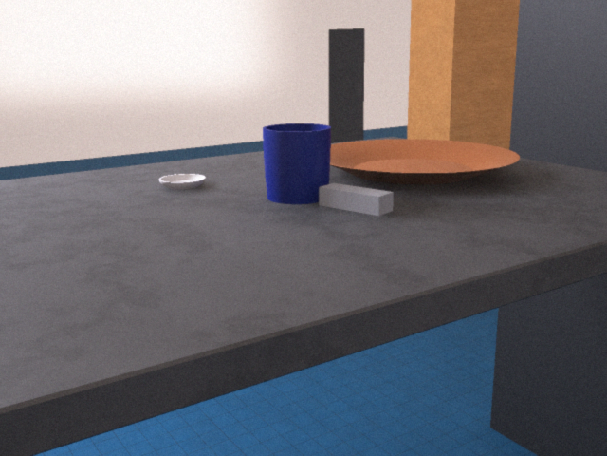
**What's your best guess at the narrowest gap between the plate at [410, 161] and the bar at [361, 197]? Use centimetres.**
roughly 5.9 centimetres

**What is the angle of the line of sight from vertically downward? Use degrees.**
roughly 75°

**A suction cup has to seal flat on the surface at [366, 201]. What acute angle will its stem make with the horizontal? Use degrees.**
roughly 0°

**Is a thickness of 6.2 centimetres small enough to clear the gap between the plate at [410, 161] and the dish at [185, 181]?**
yes

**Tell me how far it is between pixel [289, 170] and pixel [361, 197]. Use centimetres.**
roughly 8.2 centimetres

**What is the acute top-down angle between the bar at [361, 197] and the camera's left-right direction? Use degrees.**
roughly 39°

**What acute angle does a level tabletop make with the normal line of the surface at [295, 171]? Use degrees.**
roughly 3°

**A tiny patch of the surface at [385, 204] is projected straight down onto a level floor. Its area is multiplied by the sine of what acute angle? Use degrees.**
roughly 0°

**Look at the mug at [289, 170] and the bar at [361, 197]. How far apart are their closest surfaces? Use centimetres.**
roughly 0.7 centimetres

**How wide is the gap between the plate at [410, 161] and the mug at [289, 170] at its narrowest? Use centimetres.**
roughly 3.6 centimetres

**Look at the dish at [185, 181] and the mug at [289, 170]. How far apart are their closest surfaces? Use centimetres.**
roughly 7.5 centimetres

